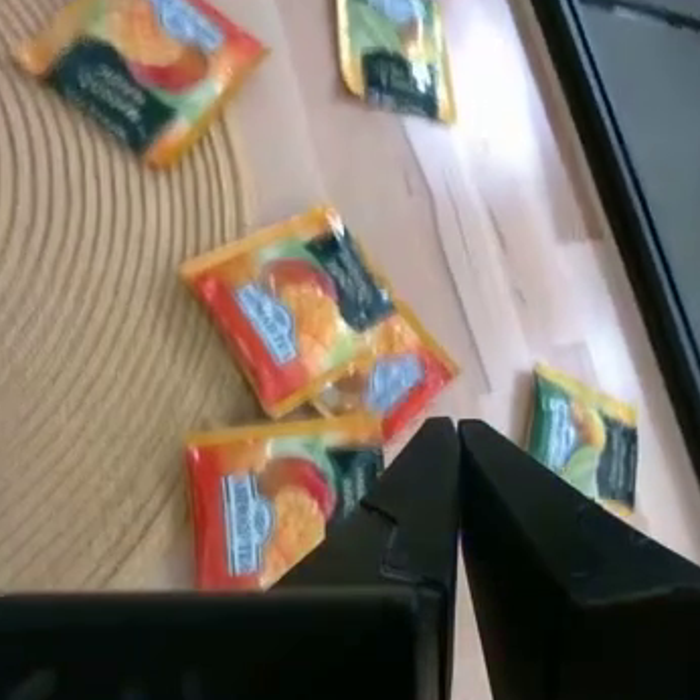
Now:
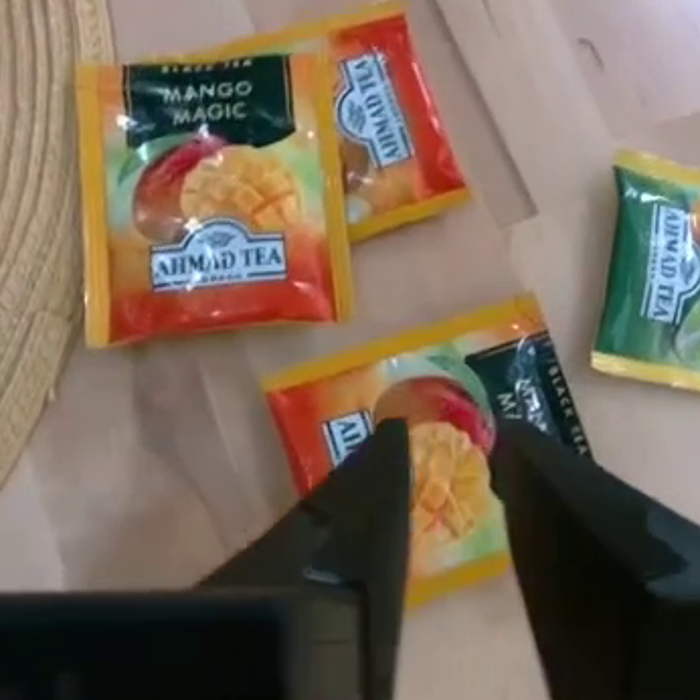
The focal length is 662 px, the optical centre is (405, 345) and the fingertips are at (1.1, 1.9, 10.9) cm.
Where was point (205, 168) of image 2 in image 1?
[333, 329]
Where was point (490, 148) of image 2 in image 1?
[469, 347]
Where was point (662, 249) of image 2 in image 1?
[557, 425]
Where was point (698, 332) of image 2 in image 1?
[572, 474]
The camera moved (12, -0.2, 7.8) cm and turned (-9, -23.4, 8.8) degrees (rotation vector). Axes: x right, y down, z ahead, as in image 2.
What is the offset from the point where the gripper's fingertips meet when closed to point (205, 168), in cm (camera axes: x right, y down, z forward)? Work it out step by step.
Match in image 1: (333, 329)
Lens distortion: small
Corrected for the turn = (333, 329) rotated by (9, 23.4, -8.8) degrees = (600, 210)
Disparity in x = 600 − 205 = 395 px
Pixels from centre = 600 − 405 = 195 px
Depth = (focal length × move right − pixels from centre × move ahead) ÷ disparity = (662 × 12 − 195 × 7.8) ÷ 395 = (7944 − 1521) ÷ 395 = 6423 ÷ 395 = 16.3 cm
Right of the camera = (x − centre x) × depth ÷ focal length = (205 − 405) × 16.3 ÷ 662 = -4.9 cm
Down from the camera = (y − centre y) × depth ÷ focal length = (168 − 345) × 16.3 ÷ 662 = -4.4 cm
Offset = (right, down, depth) − fingertips = (-4.9, -4.4, 16.3) − (1.1, 1.9, 10.9) = (-6.0, -6.3, 5.4) cm
If I closed now, would that point be between the fingertips? no
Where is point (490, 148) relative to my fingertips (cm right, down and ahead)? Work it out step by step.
Match in image 1: (469, 347)
Lens distortion: small
Corrected for the turn = (469, 347) rotated by (9, 23.4, -8.8) degrees = (764, 199)
Disparity in x = 764 − 490 = 274 px
Pixels from centre = 764 − 405 = 359 px
Depth = (focal length × move right − pixels from centre × move ahead) ÷ disparity = (662 × 12 − 359 × 7.8) ÷ 274 = (7944 − 2800.2) ÷ 274 = 5143.8 ÷ 274 = 18.8 cm
Right of the camera = (x − centre x) × depth ÷ focal length = (490 − 405) × 18.8 ÷ 662 = 2.4 cm
Down from the camera = (y − centre y) × depth ÷ focal length = (148 − 345) × 18.8 ÷ 662 = -5.6 cm
Offset = (right, down, depth) − fingertips = (2.4, -5.6, 18.8) − (1.1, 1.9, 10.9) = (1.3, -7.5, 7.9) cm
If I closed now, would that point be between the fingertips? no
